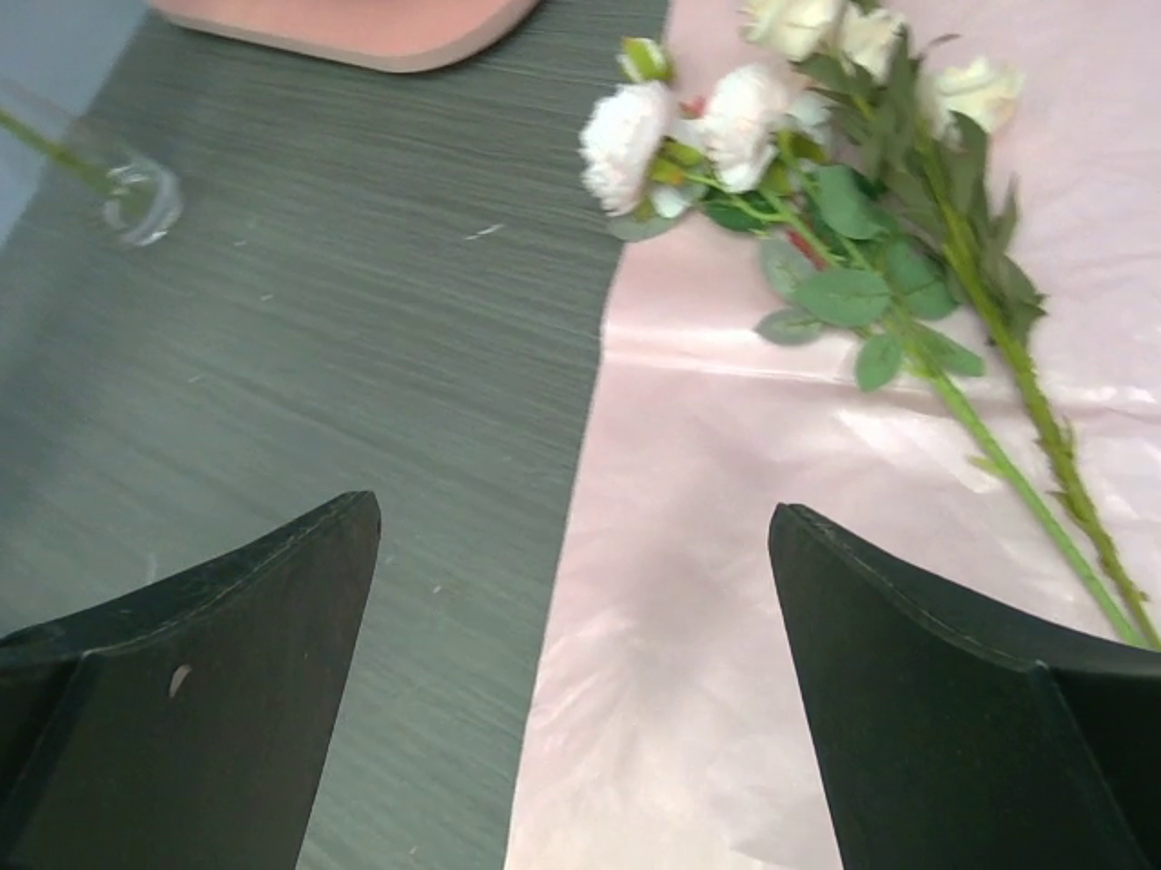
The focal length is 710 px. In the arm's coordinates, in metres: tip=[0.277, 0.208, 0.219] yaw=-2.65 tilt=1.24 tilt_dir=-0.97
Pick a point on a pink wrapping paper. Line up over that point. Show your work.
Pink wrapping paper: at (672, 760)
Going straight down, the gripper lands at: (709, 613)
Gap right in the picture ~ -0.020 m
Gap up in the picture ~ -0.063 m
Picture right, in the arm's axes = (cos(yaw), sin(yaw)) = (cos(-2.65), sin(-2.65)) = (-0.882, -0.472)
Picture up, in the arm's axes = (-sin(yaw), cos(yaw)) = (0.472, -0.882)
Move = gap right * picture right + gap up * picture up = -0.020 * (-0.882, -0.472) + (-0.063) * (0.472, -0.882) = (-0.012, 0.065) m
Target = tip + move = (0.277, 0.208) + (-0.012, 0.065) = (0.265, 0.273) m
Length of the move = sqrt((-0.012)**2 + 0.065**2) = 0.066 m
Lined up already (within 0.02 m)? 0.066 >= 0.02, so no
